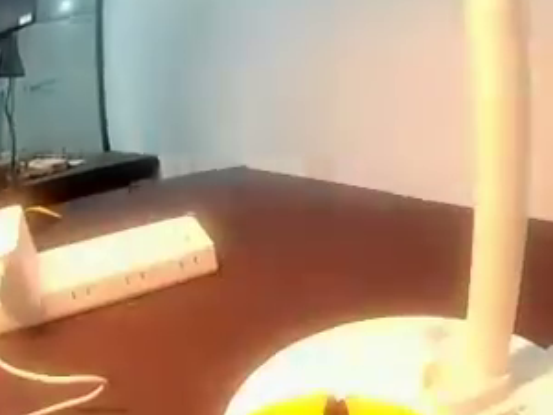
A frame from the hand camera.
> The desk lamp at (491,144) is it farther from camera than the point at (61,28)?
No.
> How much distance separates the camera from the point at (311,65)?
About 25.4 inches.
> Which object lies further away from the lens, the point at (162,252) or the point at (179,83)?
The point at (179,83).
> camera to the point at (353,239) distance pls
About 13.9 inches.
> The point at (78,0) or the point at (489,173): which one is farther away from the camera?
The point at (78,0).
> Distance, the desk lamp at (491,144) to the point at (353,239)?
About 10.2 inches.
